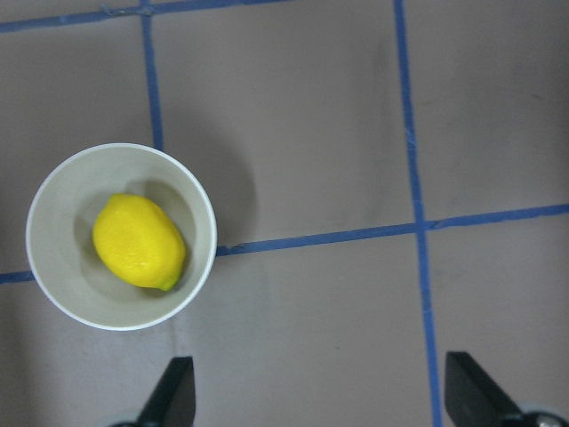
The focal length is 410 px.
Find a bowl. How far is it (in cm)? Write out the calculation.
Pixel: (54, 285)
Edges: (26, 237), (217, 237)
Apparent size = 217 − 26 = 191 px
Actual size ≈ 15.1 cm
Distance from the camera = focal length × actual size / apparent size = 410 × 15.1 / 191 = 32.4 cm
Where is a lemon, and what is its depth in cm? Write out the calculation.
Pixel: (140, 242)
Edges: (98, 215), (182, 270)
Apparent size = √((182 − 98)² + (270 − 215)²) = 100 px
Actual size ≈ 8.5 cm
Distance from the camera = focal length × actual size / apparent size = 410 × 8.5 / 100 = 34.9 cm
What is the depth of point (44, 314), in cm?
39.9
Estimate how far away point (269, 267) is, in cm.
40.4
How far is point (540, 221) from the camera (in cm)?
41.1
